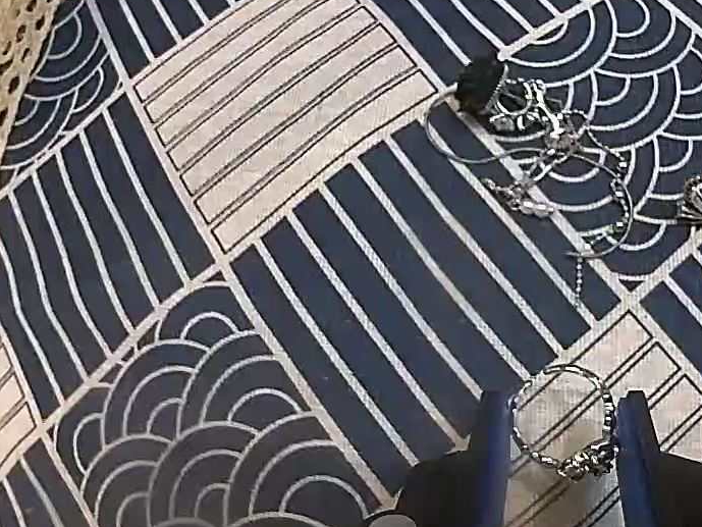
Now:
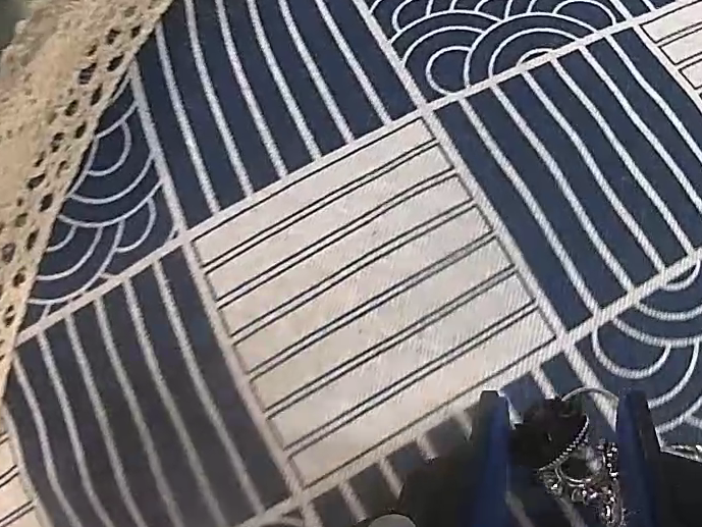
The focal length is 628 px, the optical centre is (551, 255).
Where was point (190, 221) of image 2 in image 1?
[131, 73]
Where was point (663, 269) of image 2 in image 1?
[532, 29]
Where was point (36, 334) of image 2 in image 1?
[6, 194]
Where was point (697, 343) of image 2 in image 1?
[571, 82]
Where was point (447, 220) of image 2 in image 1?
[339, 21]
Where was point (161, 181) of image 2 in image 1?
[107, 52]
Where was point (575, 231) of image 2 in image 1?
[450, 13]
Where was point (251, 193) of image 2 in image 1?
[180, 40]
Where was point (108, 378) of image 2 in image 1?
[66, 213]
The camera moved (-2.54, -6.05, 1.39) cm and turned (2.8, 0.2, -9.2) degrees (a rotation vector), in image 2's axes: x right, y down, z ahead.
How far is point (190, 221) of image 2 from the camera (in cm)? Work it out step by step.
Match in image 1: (131, 73)
Lens distortion: too large to triangulate
Depth by eye: about 14.7 cm
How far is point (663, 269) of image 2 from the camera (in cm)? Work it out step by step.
Match in image 1: (532, 29)
Lens distortion: too large to triangulate
Depth by eye: about 16.4 cm
